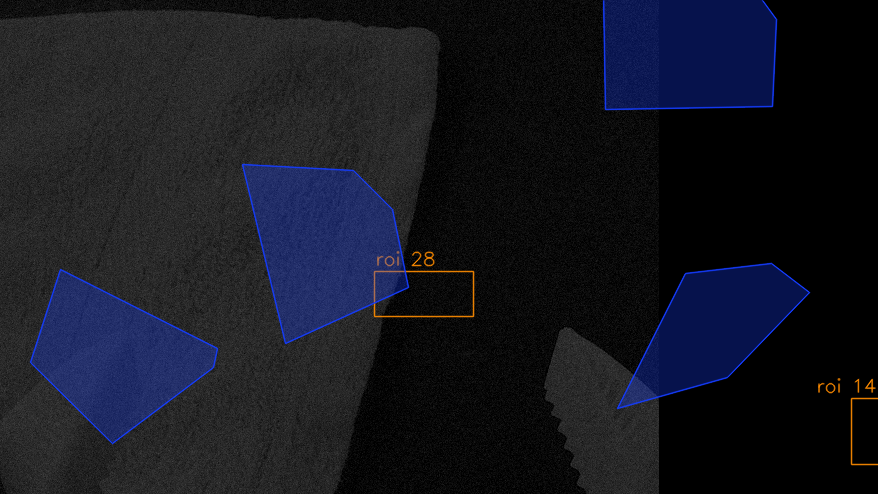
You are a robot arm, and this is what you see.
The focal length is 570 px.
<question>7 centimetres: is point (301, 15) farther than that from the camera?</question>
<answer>yes</answer>
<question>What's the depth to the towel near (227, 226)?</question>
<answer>The towel near (227, 226) sits about 15.5 centimetres away.</answer>
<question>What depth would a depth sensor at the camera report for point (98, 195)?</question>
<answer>The depth is 16.6 centimetres.</answer>
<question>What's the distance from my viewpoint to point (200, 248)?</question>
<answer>It's 15.4 centimetres away.</answer>
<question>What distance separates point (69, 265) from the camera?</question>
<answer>About 16.1 centimetres from the camera.</answer>
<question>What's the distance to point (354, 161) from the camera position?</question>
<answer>15.7 centimetres or so.</answer>
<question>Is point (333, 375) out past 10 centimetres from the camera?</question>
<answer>yes</answer>
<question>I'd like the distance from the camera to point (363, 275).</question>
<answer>Roughly 14.8 centimetres.</answer>
